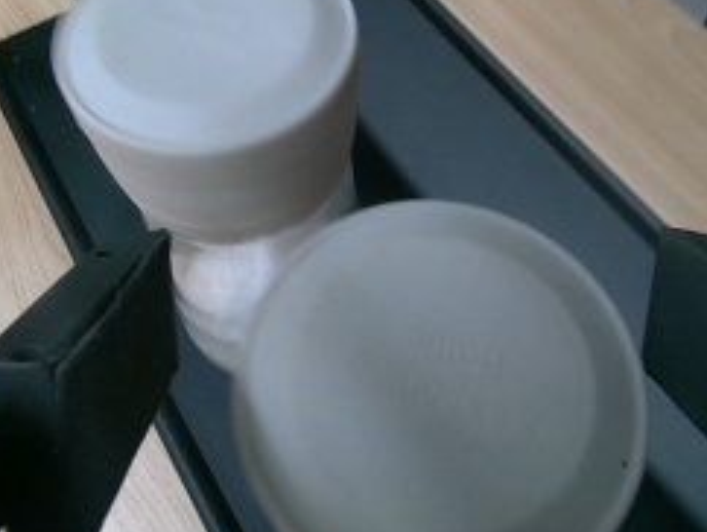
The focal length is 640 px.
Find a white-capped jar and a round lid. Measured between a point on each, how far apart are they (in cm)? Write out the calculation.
White-capped jar: pixel (205, 39), depth ≈ 11.8 cm
Round lid: pixel (439, 384), depth ≈ 8.7 cm
Offset in the image plane ≈ 6.8 cm
Depth offset = 11.8 - 8.7 = 3.1 cm
Total distance = sqrt(offset in the image plane^2 + depth offset^2) = sqrt(6.8^2 + 3.1^2) = 7.5 cm
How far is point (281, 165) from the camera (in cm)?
11.6
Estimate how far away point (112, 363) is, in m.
0.073
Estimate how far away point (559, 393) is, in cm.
8.6
